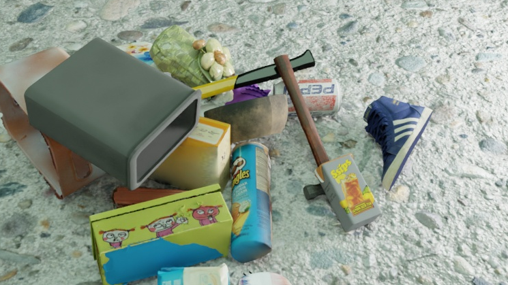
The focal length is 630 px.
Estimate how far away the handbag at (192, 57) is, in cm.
136.4
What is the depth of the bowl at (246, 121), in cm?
119.7
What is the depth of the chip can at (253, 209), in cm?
112.3
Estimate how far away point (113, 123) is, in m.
0.99
